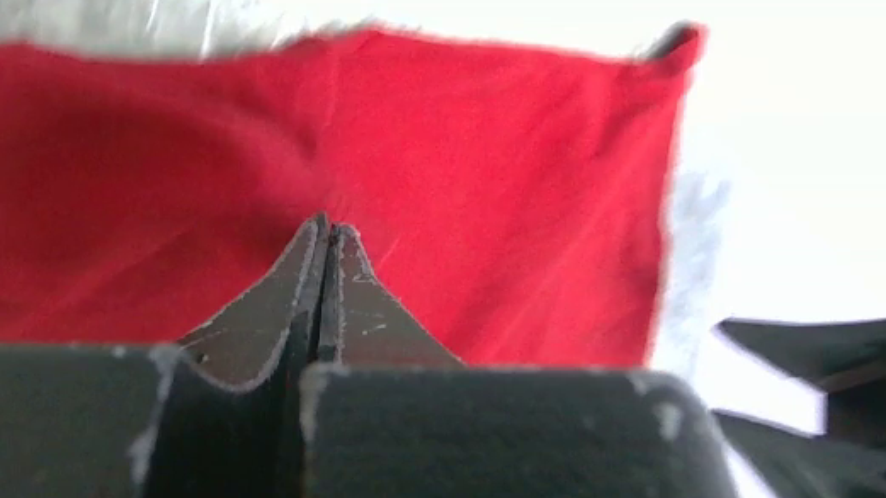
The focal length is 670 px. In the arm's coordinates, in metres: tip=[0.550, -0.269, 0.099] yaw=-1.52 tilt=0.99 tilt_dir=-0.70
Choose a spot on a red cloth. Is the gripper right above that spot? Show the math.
Red cloth: pixel (14, 191)
Where the gripper would land: (166, 177)
Gap right in the picture ~ -0.043 m
Gap up in the picture ~ 0.003 m
Picture right, in the arm's axes = (cos(yaw), sin(yaw)) = (cos(-1.52), sin(-1.52)) = (0.051, -0.999)
Picture up, in the arm's axes = (-sin(yaw), cos(yaw)) = (0.999, 0.051)
Move = gap right * picture right + gap up * picture up = -0.043 * (0.051, -0.999) + 0.003 * (0.999, 0.051) = (0.001, 0.043) m
Target = tip + move = (0.550, -0.269) + (0.001, 0.043) = (0.551, -0.226) m
Length of the move = sqrt(0.001**2 + 0.043**2) = 0.043 m
Lined up (within 0.02 m)? 0.043 >= 0.02, so no
